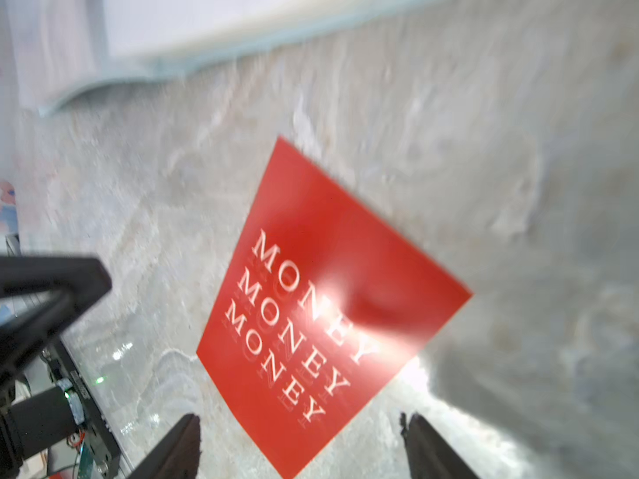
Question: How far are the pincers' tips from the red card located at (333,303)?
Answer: 4.7 centimetres

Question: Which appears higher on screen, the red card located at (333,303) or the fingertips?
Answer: the red card located at (333,303)

